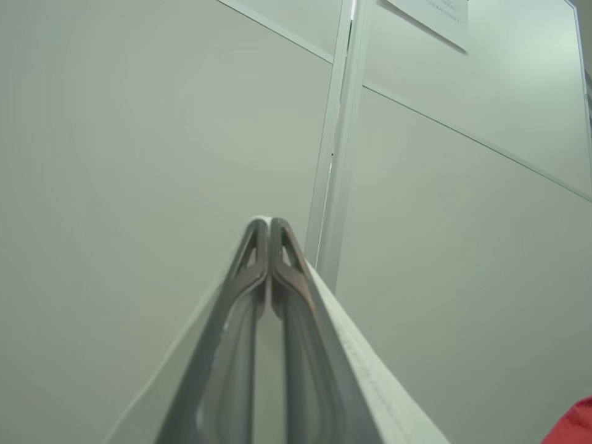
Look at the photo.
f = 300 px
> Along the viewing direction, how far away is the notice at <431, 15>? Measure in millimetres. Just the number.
781
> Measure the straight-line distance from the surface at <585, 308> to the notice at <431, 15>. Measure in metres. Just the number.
1.001
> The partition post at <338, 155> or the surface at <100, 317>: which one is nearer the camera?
surface at <100, 317>
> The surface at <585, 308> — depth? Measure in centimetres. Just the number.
101.9
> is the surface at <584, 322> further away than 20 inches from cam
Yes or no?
yes
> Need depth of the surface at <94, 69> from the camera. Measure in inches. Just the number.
15.2
